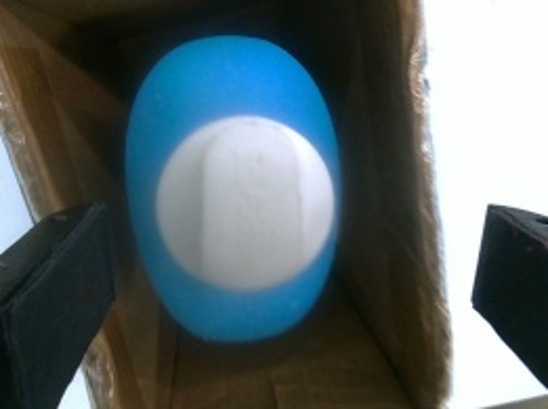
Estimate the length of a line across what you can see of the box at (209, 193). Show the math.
True size: about 9.7 cm
Edge pixels: (25, 196), (430, 190)
Size in pixels = sqrt((430 - 25)^2 + (196 - 190)^2) = 405 px
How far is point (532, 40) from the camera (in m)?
0.273
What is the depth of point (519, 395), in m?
0.321
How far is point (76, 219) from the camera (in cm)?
8.7
